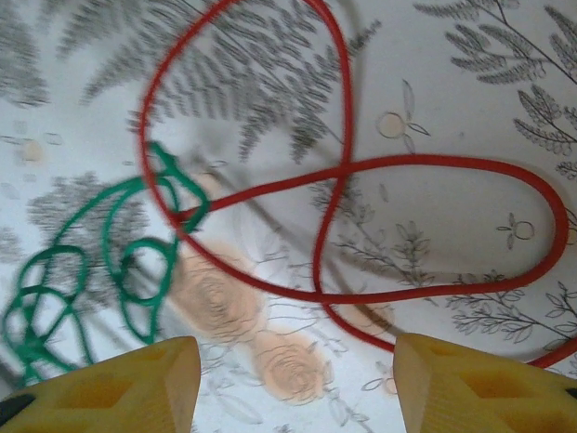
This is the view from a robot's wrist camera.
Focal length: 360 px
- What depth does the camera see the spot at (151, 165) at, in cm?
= 13.5
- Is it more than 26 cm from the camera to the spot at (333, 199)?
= no
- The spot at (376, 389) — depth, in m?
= 0.133
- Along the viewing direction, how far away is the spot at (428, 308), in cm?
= 12.2
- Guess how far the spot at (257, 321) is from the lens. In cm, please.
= 14.0
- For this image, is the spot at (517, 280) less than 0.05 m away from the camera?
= no
